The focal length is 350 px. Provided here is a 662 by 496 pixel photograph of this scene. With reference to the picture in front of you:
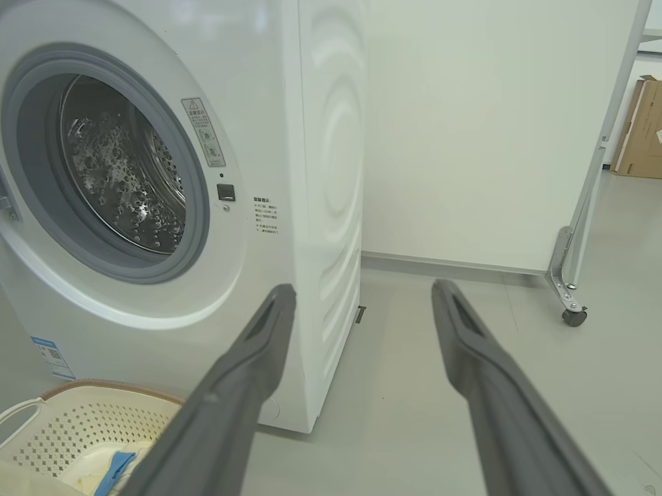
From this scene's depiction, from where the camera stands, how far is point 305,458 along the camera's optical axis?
2.051 feet

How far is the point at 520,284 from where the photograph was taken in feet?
3.68

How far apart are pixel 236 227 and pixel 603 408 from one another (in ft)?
2.67

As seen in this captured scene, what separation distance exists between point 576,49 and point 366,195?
25.87 inches

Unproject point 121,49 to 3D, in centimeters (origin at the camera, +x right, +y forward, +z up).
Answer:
(-23.9, 41.5, 22.7)

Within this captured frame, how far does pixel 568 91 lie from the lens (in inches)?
32.66

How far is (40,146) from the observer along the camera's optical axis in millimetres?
557

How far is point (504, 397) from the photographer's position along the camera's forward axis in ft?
0.23

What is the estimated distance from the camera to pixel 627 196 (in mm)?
1953

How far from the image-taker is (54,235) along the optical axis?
1.940ft

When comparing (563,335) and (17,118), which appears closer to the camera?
(17,118)

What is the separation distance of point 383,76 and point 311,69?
0.60 metres

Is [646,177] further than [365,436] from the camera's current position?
Yes

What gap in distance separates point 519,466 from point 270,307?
7.2cm

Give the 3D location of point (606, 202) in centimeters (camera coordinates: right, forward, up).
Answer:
(158.2, 185.6, 26.0)

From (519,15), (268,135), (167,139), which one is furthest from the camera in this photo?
(519,15)

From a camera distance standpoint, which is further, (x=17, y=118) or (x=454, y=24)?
(x=454, y=24)

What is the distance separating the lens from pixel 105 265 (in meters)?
0.60

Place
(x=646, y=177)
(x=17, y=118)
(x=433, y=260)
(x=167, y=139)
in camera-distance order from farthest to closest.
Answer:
(x=646, y=177) > (x=433, y=260) > (x=17, y=118) > (x=167, y=139)

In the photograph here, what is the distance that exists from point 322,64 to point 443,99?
1.925 ft

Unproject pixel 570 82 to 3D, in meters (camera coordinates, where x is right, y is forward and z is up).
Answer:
(0.604, 0.821, 0.421)

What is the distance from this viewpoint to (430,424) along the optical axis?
2.203 ft

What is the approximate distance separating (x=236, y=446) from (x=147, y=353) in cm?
66.0
